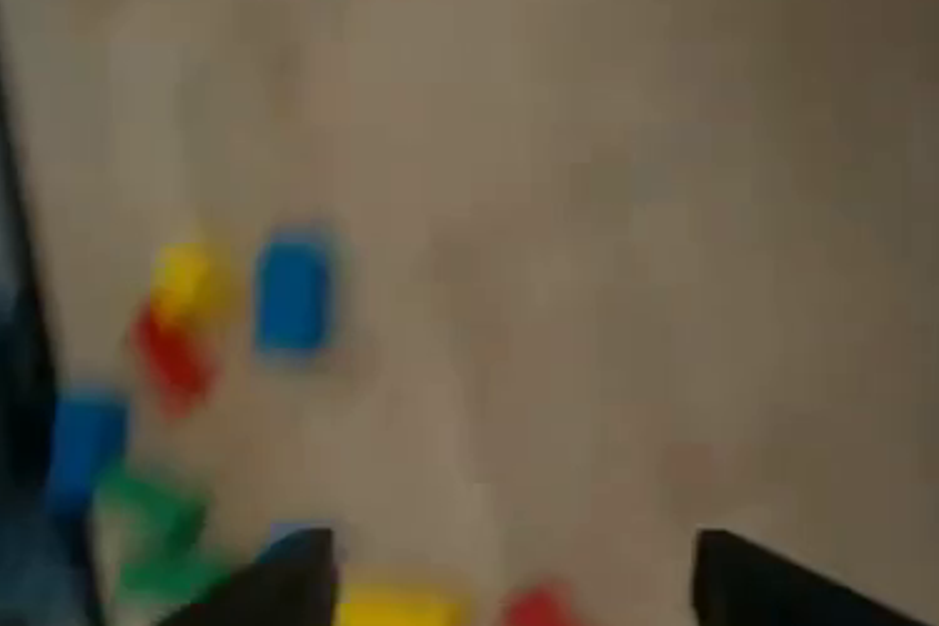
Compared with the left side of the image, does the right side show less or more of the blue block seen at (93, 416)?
Less.
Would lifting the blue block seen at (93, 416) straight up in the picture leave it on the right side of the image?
No.
